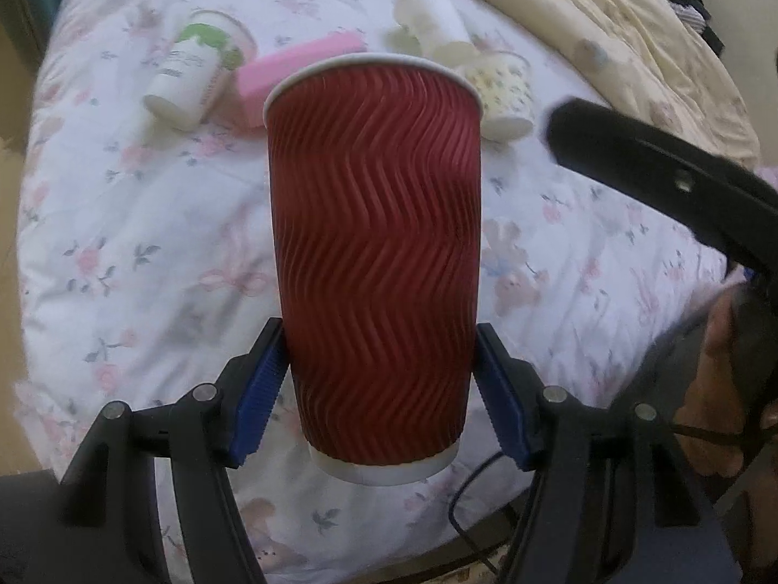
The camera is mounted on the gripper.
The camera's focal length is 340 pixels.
Q: gripper aperture needed for the tall red ribbed paper cup?
A) 0.06 m B) 0.10 m C) 0.16 m
A: A
Q: The tall red ribbed paper cup — depth?
A) 0.08 m B) 0.17 m
A: A
